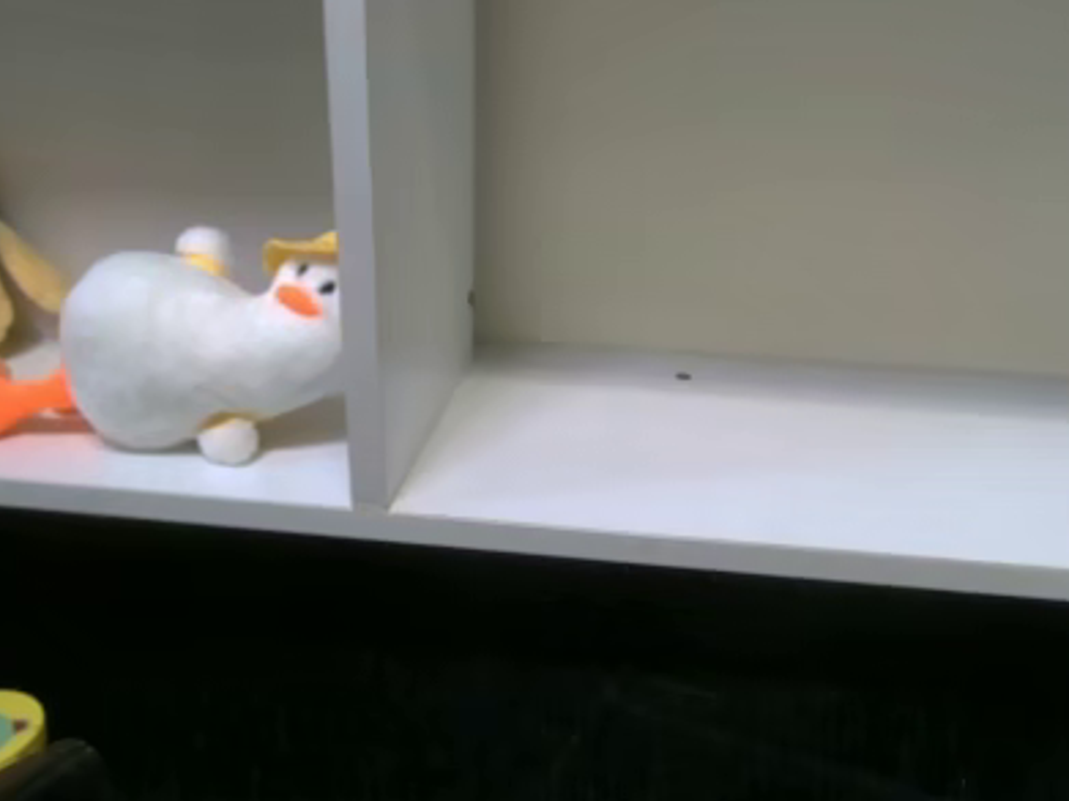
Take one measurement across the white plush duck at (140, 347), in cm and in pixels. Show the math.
True span ≈ 7.4 cm
Endpoints: (136, 445), (144, 251)
Apparent span = √((144 - 136)² + (445 - 251)²) = 194 px
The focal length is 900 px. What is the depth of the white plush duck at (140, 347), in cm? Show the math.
Distance = focal length · true span / apparent span = 900 · 7.4 / 194 = 34.3 cm
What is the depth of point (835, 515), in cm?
33.0
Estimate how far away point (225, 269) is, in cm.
36.2
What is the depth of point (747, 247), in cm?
46.4
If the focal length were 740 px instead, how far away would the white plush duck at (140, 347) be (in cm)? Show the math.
Distance = focal length · true span / apparent span = 740 · 7.4 / 194 = 28.2 cm
